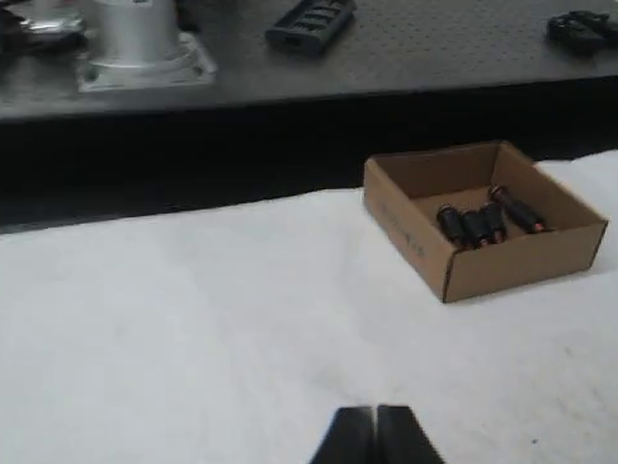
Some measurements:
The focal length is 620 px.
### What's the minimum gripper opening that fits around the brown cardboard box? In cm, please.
approximately 16.6 centimetres

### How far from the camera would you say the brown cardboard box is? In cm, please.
approximately 57.7 centimetres

